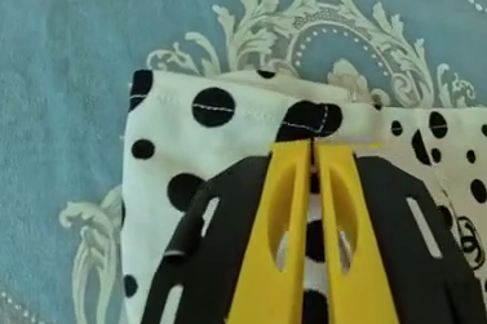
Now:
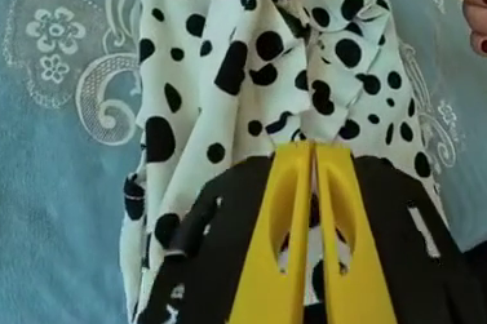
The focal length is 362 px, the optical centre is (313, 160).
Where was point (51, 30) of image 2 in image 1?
out of view
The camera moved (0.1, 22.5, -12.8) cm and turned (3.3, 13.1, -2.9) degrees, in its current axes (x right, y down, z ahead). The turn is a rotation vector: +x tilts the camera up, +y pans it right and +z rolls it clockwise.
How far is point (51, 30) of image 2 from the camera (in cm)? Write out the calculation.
Match in image 1: out of view, so can't triangulate
Depth ≈ 22.0 cm
